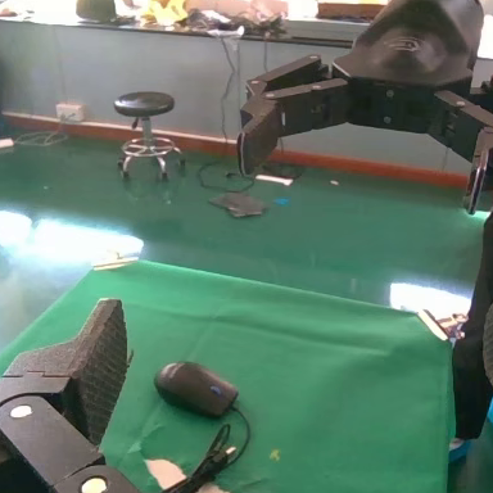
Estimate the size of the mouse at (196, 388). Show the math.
True span ≈ 10.7 cm
Endpoints: (157, 373), (238, 405)
Apparent span = √((238 - 157)² + (405 - 373)²) = 87 px
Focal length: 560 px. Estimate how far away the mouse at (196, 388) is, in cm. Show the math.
Distance = focal length · true span / apparent span = 560 · 10.7 / 87 = 68.9 cm
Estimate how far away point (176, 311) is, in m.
0.847
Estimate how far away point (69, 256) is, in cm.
255.6
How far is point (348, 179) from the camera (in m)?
3.360
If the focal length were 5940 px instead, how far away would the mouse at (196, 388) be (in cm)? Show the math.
Distance = focal length · true span / apparent span = 5940 · 10.7 / 87 = 730.6 cm
